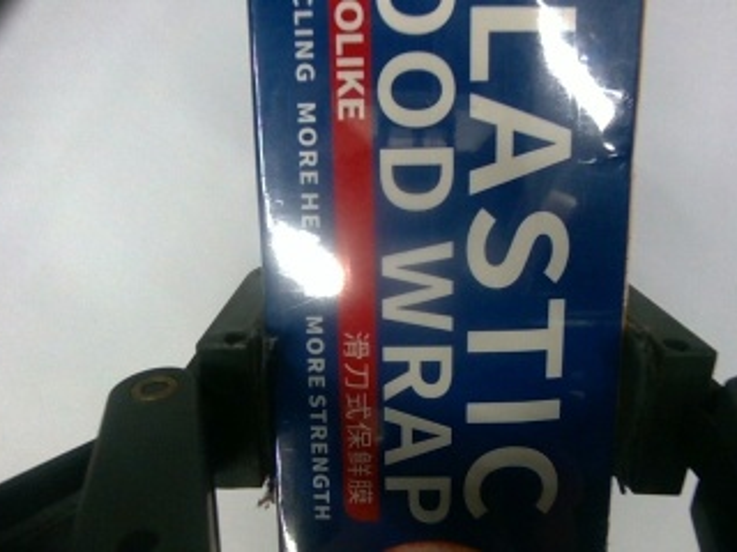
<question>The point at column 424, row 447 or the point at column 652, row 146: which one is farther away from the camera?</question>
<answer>point at column 652, row 146</answer>
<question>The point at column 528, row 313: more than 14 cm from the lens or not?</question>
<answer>no</answer>
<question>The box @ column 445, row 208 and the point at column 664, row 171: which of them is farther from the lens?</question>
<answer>point at column 664, row 171</answer>
